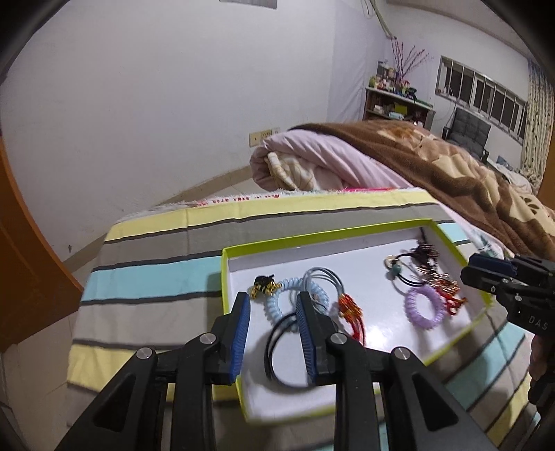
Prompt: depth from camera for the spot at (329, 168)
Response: 501 millimetres.

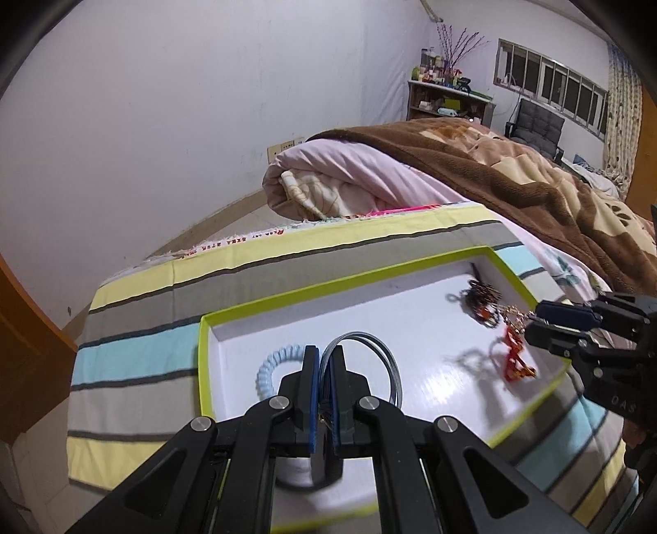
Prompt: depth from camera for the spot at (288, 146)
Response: 1195 millimetres.

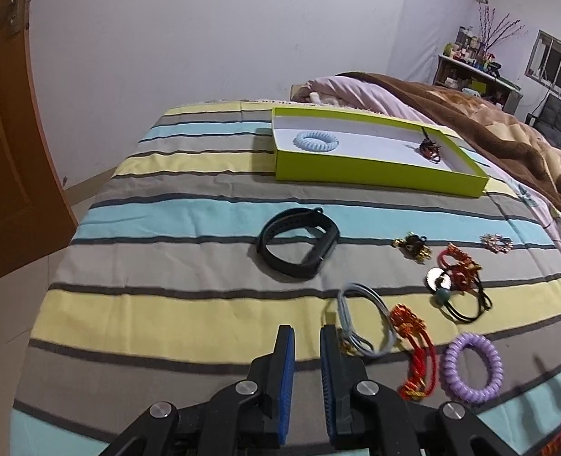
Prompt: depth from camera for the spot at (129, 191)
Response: 263 millimetres.

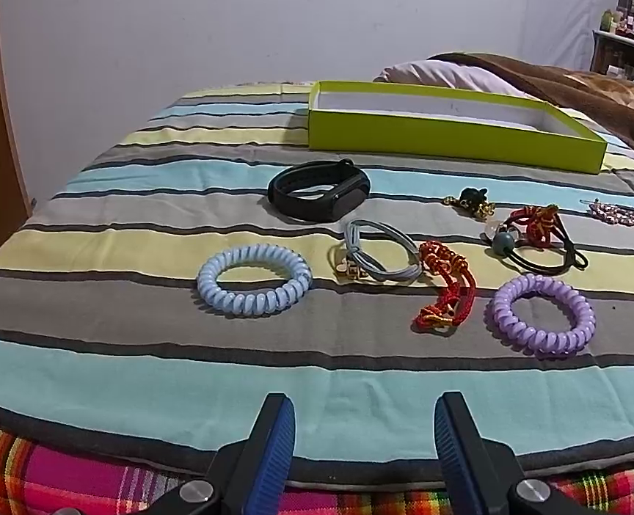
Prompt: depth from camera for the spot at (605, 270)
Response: 231 millimetres.

